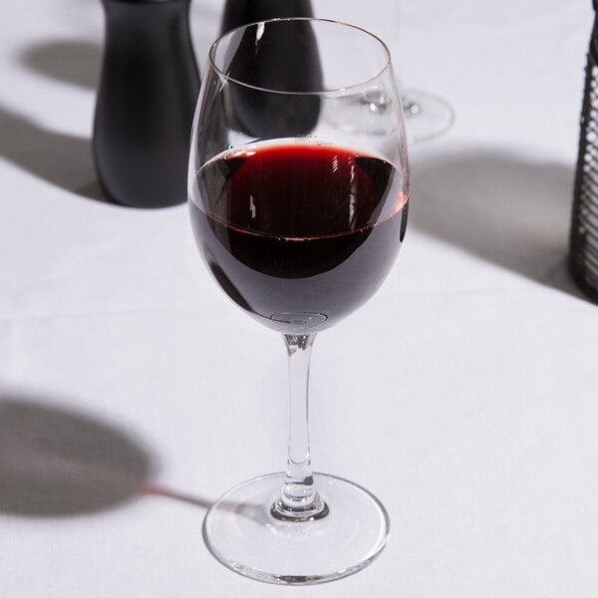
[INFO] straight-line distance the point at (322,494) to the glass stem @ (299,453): 0.03 m.
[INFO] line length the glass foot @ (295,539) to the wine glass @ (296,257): 0.13 m.
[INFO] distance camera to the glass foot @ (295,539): 0.69 m.
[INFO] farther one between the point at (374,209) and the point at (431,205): The point at (431,205).
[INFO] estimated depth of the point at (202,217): 0.63 m.
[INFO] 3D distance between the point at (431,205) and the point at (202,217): 0.29 m.
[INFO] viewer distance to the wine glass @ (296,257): 0.62 m.
